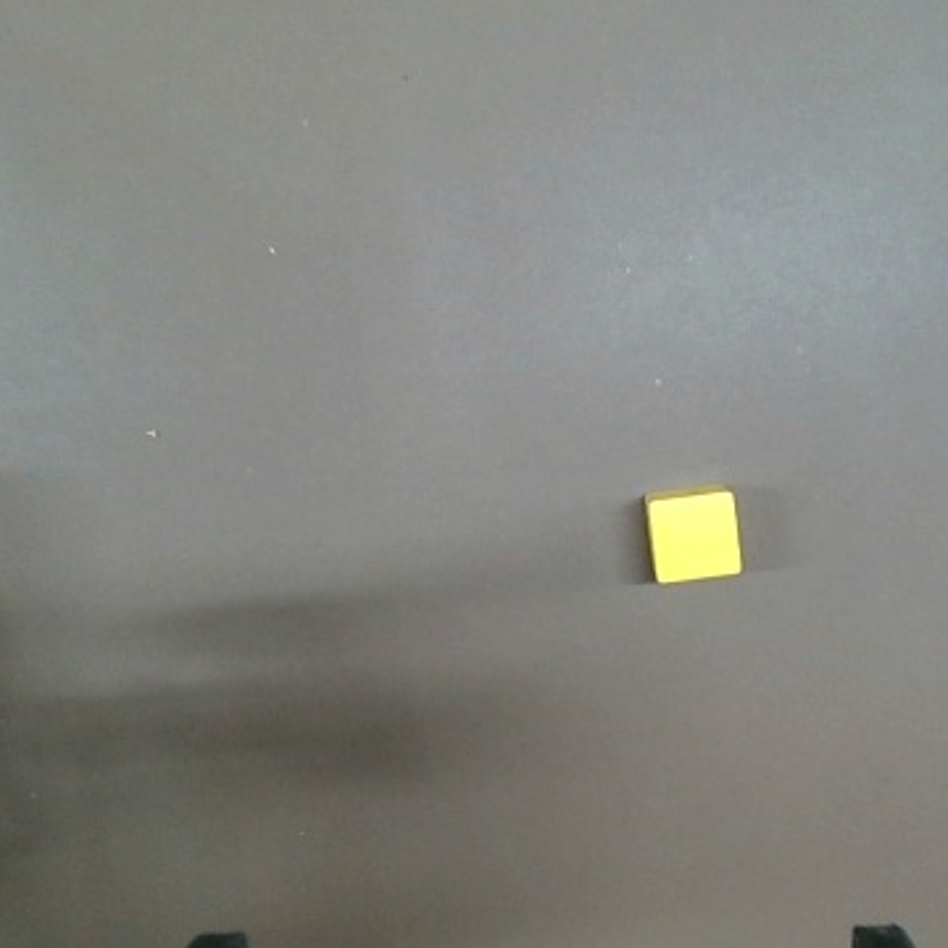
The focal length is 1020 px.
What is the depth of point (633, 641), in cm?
65.8
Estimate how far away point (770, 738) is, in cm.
67.1
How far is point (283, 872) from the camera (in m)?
0.686
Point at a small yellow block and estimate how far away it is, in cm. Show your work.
Position in the image: (693, 538)
Endpoints: (688, 491), (699, 577)
Size in the image = √((699 − 688)² + (577 − 491)²) = 87 px
True size ≈ 5.2 cm
Depth = focal length × true size / size in the image = 1020 × 5.2 / 87 = 61.0 cm
